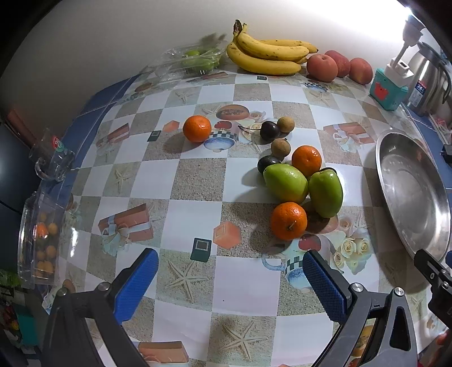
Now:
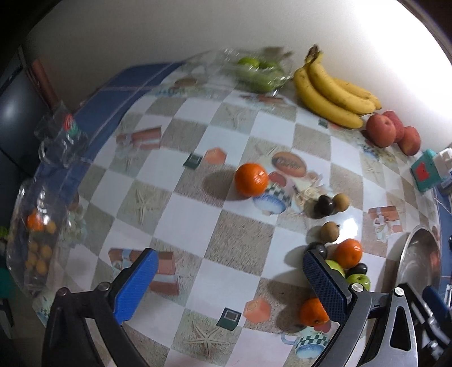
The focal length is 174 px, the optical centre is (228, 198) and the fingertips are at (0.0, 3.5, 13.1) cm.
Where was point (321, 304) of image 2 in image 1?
[286, 205]
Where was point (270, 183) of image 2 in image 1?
[217, 129]
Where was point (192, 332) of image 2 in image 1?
[171, 274]
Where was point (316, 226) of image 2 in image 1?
[268, 149]
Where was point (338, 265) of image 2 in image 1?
[297, 171]
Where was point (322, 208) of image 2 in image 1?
[268, 132]
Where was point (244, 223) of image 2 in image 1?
[199, 162]
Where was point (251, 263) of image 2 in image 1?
[210, 192]
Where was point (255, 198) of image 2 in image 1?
[205, 143]
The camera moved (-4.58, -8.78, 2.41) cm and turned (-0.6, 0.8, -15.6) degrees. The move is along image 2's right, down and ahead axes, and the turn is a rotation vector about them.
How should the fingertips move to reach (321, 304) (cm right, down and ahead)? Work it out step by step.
In image 1: (286, 205)
Lens distortion: too large to triangulate
Estimated depth ≈ 13.3 cm
Right of the camera ≈ 9.3 cm
Down from the camera ≈ 10.7 cm
From the fingertips = (right, down, depth) - fingertips = (9.3, 10.7, 13.3) - (0.0, 3.5, 13.1) = (9.3, 7.2, 0.2) cm
Between the fingers? no
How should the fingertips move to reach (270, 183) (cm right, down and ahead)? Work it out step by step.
In image 1: (217, 129)
Lens distortion: too large to triangulate
Estimated depth ≈ 22.1 cm
Right of the camera = (x - centre x) × depth / focal length = (270 - 228) × 22.1 / 174 = 5.3 cm
Down from the camera = (y - centre y) × depth / focal length = (183 - 198) × 22.1 / 174 = -1.9 cm
From the fingertips = (right, down, depth) - fingertips = (5.3, -1.9, 22.1) - (0.0, 3.5, 13.1) = (5.3, -5.4, 9.0) cm
Between the fingers? no
